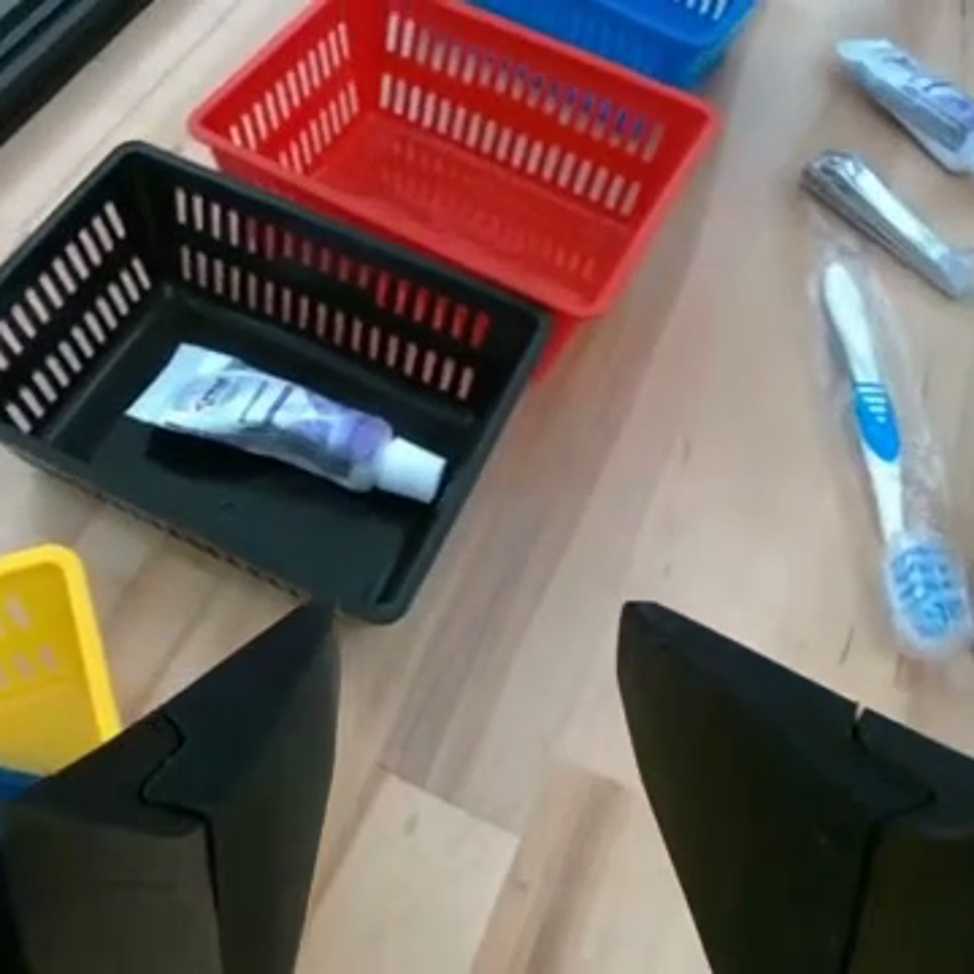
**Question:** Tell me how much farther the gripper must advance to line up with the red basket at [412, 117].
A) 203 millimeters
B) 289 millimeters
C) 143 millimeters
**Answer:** B

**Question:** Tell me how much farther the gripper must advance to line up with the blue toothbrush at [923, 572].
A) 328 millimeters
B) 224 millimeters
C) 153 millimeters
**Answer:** C

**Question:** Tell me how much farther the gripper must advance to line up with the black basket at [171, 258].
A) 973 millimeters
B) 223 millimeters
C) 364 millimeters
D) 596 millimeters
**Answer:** B

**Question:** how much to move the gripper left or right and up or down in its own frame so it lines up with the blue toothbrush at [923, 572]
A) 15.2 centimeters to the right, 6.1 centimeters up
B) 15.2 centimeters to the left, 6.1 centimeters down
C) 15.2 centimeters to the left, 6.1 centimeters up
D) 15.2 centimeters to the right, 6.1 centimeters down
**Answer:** D

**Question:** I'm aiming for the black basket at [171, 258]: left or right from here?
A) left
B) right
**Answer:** A

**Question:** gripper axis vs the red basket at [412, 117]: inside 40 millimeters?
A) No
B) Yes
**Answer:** A

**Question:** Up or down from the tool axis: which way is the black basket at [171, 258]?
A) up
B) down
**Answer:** A

